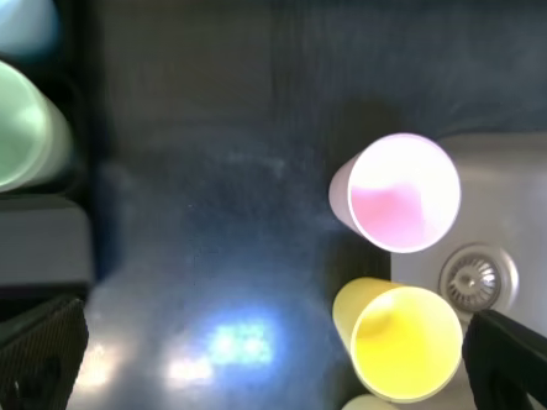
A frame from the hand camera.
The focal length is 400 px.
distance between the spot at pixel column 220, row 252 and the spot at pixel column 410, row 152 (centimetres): 16.1
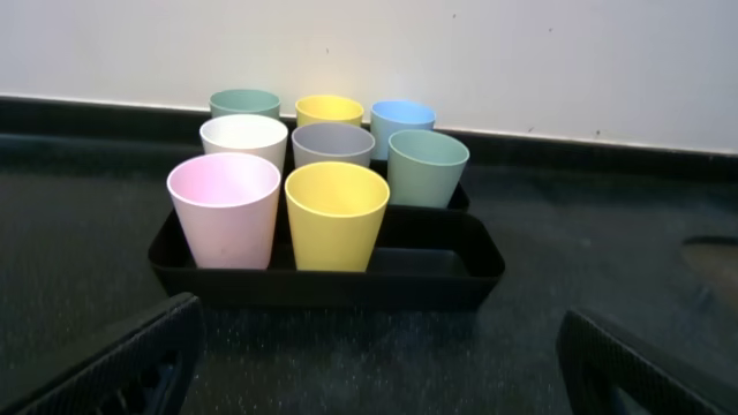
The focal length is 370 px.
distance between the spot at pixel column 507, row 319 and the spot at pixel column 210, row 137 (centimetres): 29.0
